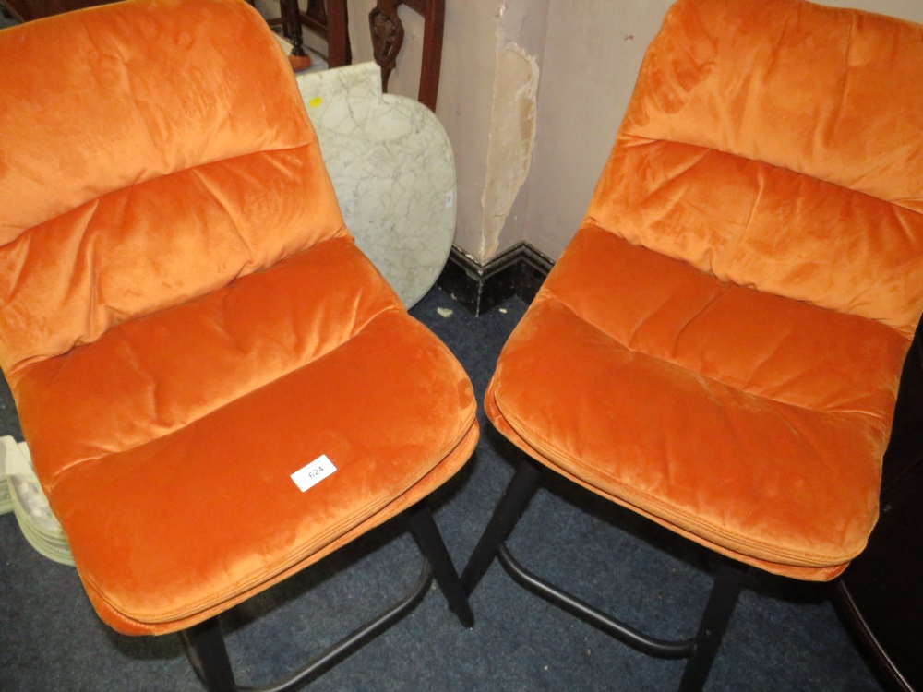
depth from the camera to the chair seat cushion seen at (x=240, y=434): 107 centimetres
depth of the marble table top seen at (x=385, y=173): 152 centimetres
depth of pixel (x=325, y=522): 102 centimetres
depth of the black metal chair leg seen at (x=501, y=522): 124 centimetres
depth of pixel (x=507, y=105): 152 centimetres
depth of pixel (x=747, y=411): 111 centimetres
